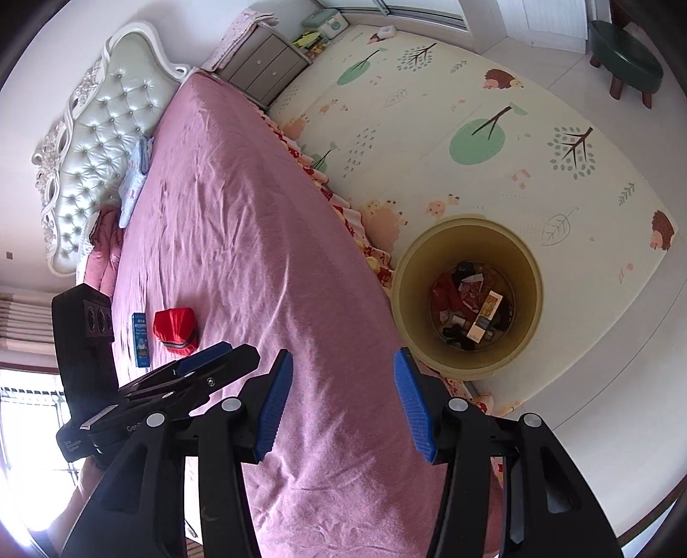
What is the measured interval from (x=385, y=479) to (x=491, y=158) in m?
0.83

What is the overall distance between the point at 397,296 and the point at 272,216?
0.26 meters

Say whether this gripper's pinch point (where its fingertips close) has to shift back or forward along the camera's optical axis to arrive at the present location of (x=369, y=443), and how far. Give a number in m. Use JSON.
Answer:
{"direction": "forward", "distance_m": 0.104}

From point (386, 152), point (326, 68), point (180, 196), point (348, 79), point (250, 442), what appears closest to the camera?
point (250, 442)

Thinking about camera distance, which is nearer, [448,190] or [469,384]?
[469,384]

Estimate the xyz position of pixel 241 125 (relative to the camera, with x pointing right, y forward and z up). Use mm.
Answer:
(-285, 610, 466)

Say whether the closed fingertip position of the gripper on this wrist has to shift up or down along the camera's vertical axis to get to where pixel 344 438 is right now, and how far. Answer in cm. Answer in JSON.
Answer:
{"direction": "down", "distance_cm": 11.8}

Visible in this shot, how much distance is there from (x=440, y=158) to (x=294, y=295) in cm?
70.2

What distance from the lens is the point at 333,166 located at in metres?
0.96

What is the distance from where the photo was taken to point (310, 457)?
0.26 metres

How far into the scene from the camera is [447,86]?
0.72 m

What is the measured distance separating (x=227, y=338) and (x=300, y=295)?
150mm

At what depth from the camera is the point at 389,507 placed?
0.20m

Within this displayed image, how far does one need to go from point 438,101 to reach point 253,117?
68.3 cm

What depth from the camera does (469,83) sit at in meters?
0.67

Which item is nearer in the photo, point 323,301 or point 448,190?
point 323,301

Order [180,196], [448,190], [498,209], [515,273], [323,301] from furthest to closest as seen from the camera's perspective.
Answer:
[448,190] → [498,209] → [180,196] → [515,273] → [323,301]

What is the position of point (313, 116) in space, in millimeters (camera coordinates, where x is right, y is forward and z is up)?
(-138, 1074, 833)

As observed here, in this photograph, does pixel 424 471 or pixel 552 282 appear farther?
pixel 552 282

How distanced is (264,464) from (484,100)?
3.728 feet

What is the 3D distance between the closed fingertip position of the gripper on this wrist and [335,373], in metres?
0.15

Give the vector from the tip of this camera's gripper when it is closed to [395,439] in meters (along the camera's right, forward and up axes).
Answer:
(0.055, 0.110, -0.120)

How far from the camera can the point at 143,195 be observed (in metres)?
1.00

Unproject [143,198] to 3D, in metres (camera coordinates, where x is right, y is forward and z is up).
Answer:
(-0.982, 0.979, 0.449)

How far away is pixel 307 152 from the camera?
41.28 inches

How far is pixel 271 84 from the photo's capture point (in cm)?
118.9

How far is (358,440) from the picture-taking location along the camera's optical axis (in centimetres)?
23.6
